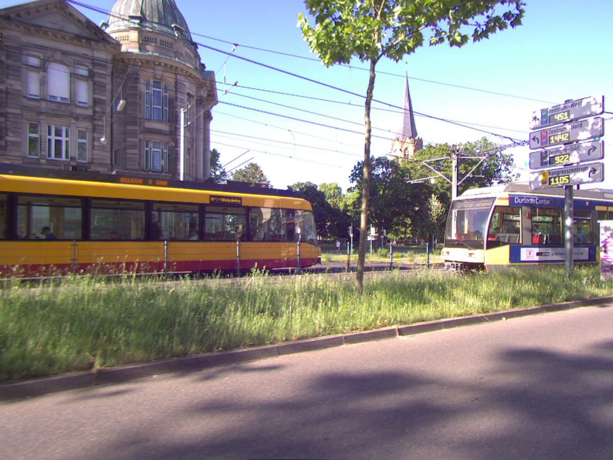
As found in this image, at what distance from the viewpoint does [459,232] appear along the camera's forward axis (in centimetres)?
1548

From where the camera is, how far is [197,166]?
38771 mm

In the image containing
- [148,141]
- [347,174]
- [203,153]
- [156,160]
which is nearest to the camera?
[148,141]

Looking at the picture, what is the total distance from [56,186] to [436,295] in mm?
10586

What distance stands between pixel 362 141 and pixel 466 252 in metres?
7.41

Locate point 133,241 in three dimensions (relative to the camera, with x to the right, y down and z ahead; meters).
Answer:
(-5.51, 0.35, 11.81)

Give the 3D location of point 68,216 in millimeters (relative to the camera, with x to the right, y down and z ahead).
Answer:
(-8306, -469, 12836)

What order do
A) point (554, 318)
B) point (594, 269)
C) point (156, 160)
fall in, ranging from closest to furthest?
point (554, 318) → point (594, 269) → point (156, 160)

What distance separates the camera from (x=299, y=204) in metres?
15.5

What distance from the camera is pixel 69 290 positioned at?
583cm

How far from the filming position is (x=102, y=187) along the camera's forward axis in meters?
11.4

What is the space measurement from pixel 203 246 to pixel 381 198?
1630 inches

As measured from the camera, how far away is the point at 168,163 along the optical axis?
115 ft

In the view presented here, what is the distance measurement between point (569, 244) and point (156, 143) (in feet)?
119

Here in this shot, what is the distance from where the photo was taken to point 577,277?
10.3 metres

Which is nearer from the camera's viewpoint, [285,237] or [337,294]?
[337,294]

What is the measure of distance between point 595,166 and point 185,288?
10.8 meters

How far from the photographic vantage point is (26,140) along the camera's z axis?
28468 mm

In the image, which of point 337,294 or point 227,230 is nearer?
point 337,294

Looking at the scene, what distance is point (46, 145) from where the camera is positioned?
29188mm

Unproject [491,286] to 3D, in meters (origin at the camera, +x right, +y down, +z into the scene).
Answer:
(4.07, 1.21, 8.48)

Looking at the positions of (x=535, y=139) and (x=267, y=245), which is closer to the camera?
(x=535, y=139)

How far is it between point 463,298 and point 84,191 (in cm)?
1060
